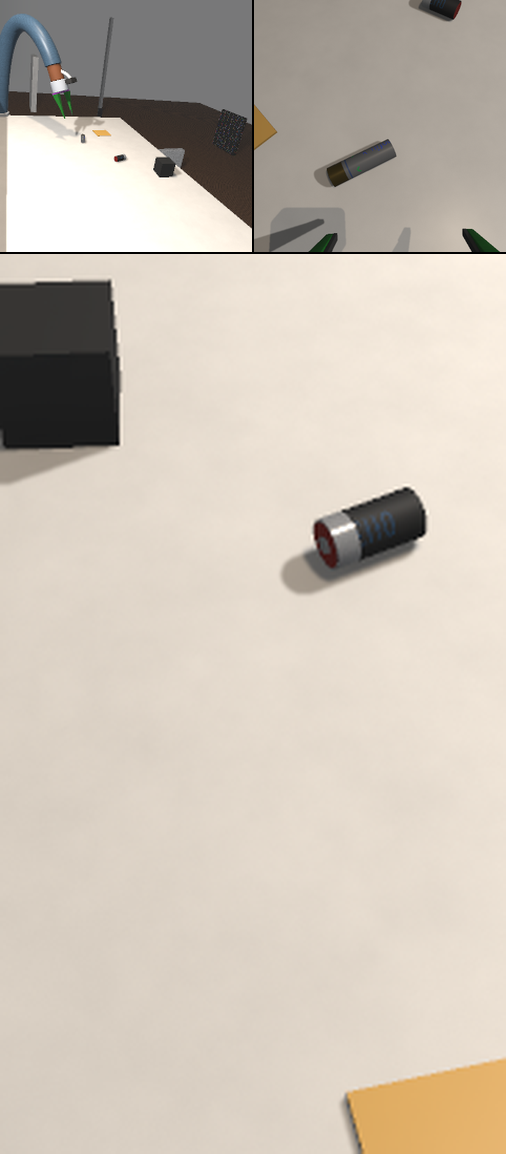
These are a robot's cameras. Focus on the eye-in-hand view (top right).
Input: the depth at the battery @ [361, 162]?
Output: 26.0 centimeters
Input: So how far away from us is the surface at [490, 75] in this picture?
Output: 31.3 centimeters
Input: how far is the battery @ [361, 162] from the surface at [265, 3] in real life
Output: 29.4 centimeters
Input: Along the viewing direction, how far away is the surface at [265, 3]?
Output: 38.3 centimeters
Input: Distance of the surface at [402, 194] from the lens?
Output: 26.5 centimeters
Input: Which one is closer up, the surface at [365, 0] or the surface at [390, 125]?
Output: the surface at [390, 125]
